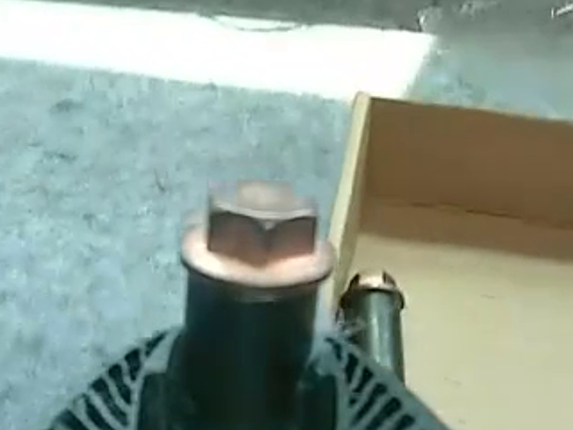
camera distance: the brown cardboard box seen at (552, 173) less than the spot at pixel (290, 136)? Yes.
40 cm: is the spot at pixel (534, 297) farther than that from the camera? No.
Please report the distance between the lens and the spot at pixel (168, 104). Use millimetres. 346
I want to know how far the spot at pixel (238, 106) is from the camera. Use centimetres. 34.6
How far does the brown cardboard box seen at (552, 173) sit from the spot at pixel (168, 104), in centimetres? 16.1
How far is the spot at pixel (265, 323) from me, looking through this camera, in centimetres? 10.5
